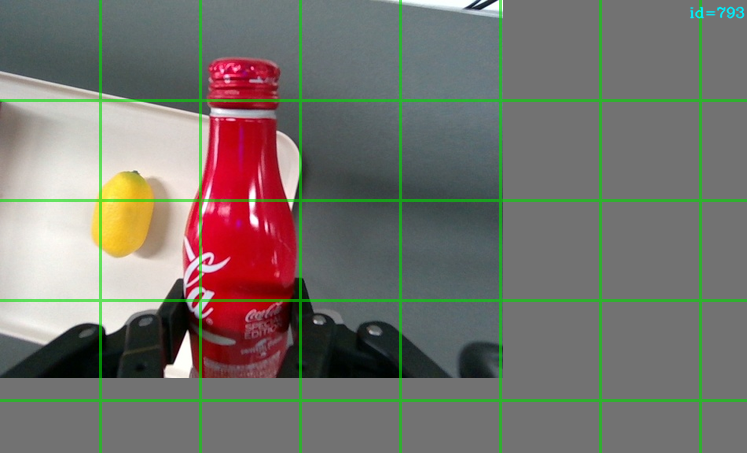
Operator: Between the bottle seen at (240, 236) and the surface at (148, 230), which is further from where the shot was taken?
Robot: surface at (148, 230)
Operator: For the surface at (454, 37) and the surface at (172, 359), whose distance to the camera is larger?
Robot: surface at (454, 37)
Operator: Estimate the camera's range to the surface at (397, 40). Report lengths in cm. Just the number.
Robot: 31.4
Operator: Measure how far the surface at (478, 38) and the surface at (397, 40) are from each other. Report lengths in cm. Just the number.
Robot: 8.1
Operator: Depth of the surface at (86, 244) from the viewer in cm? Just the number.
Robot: 32.7
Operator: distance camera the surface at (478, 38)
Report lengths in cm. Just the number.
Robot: 30.9
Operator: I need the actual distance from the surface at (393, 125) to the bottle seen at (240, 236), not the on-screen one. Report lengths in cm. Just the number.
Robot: 26.2
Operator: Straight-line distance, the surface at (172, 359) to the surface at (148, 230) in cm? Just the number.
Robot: 22.1
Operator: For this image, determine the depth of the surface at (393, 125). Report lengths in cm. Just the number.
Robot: 31.2
